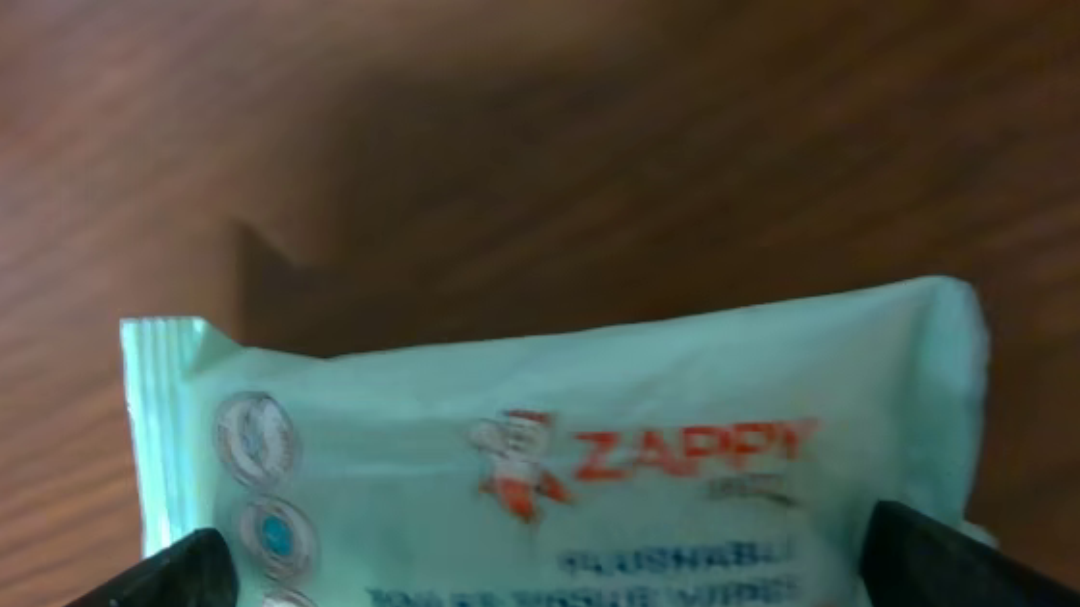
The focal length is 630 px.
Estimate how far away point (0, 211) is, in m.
0.132
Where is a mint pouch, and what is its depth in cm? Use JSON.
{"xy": [554, 511], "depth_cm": 8.8}
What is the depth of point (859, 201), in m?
0.095
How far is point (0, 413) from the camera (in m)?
0.137
